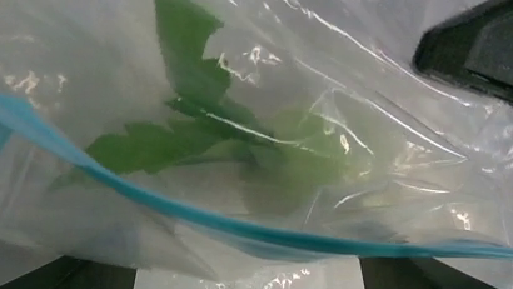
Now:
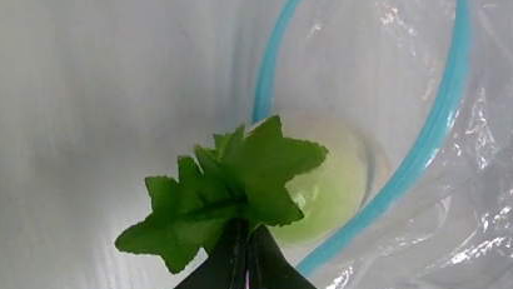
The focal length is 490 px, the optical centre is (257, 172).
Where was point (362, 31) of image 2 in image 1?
out of view
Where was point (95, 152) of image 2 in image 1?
out of view
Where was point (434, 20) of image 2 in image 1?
out of view
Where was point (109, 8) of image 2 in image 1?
out of view
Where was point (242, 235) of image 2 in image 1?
on the gripper
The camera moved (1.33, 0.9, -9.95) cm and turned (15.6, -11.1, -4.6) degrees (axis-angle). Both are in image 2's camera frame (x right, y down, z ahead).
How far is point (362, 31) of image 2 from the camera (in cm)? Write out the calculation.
Match in image 1: out of view, so can't triangulate
Estimated depth ≈ 29.8 cm
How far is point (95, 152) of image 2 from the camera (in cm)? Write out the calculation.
Match in image 1: out of view, so can't triangulate
Estimated depth ≈ 22.2 cm
